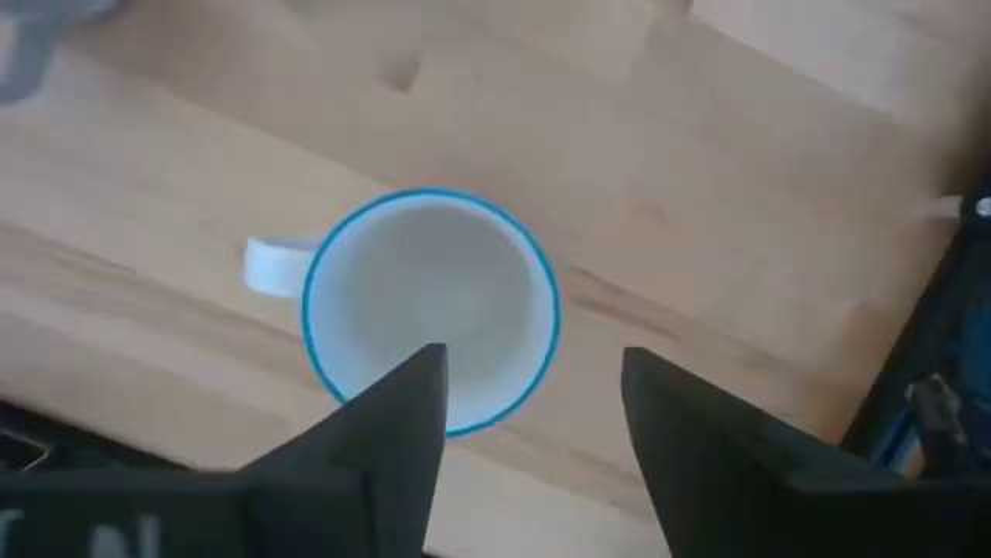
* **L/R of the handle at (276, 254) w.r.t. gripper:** Left
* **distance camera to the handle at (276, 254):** 6.7 inches
